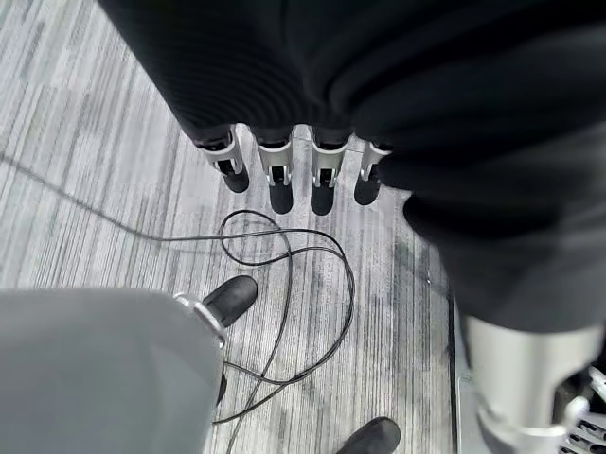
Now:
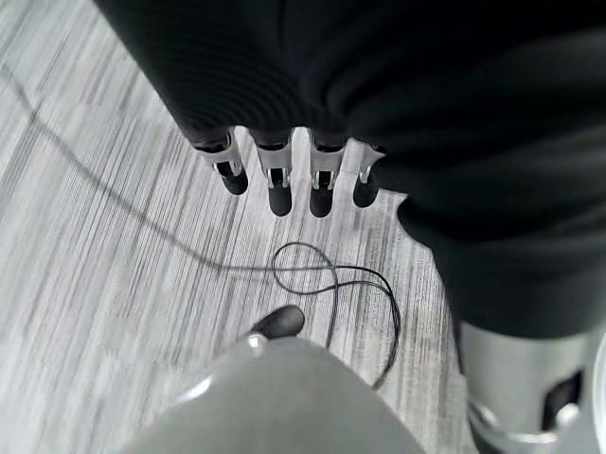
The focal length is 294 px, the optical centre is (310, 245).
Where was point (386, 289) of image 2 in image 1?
[339, 253]
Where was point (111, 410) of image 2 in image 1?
hidden
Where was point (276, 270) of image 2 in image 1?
[224, 241]
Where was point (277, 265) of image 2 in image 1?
[225, 235]
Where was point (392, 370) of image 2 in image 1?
[348, 331]
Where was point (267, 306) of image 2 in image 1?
[217, 279]
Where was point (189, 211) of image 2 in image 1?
[118, 181]
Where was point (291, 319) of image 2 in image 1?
[244, 289]
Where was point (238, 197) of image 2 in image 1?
[174, 166]
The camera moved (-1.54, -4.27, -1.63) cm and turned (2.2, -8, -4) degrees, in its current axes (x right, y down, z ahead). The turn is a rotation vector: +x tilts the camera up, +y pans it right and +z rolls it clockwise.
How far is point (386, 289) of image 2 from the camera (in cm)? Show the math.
Match in image 1: (339, 253)
Lens distortion: small
Corrected for the turn = (339, 253) rotated by (-2.2, 8, 4) degrees = (380, 268)
Parallax in y = 268 − 289 = -21 px
Pixels from centre = 268 − 245 = 23 px
Depth = (focal length × move down − pixels from centre × move ahead) ÷ parallax = (294 × (-4.27) − 23 × (-1.63)) ÷ (-21) = (-1255.38 − (-37.49)) ÷ (-21) = -1217.89 ÷ (-21) = 58.0 cm
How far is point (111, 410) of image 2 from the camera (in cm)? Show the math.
Match in image 1: hidden, so can't triangulate
Depth by eye ≈ 47.3 cm
